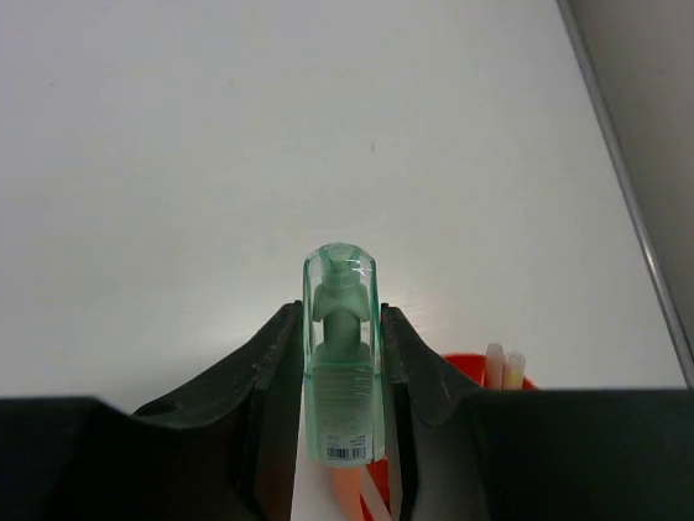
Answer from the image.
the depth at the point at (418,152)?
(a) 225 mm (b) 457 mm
b
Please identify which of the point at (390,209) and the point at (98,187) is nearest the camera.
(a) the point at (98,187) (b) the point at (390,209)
a
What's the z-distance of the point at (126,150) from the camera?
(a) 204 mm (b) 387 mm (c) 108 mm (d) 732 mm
b
